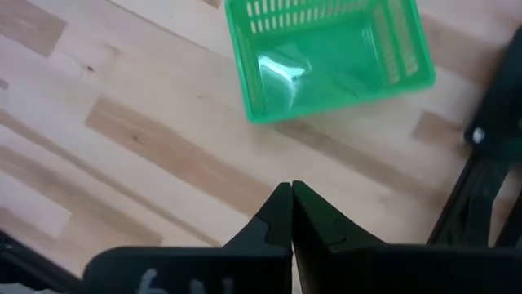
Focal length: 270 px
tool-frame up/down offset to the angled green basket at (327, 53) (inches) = 2.0 up
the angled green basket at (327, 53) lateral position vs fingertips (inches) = 2.1 to the right
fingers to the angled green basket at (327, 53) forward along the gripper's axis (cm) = 19.0
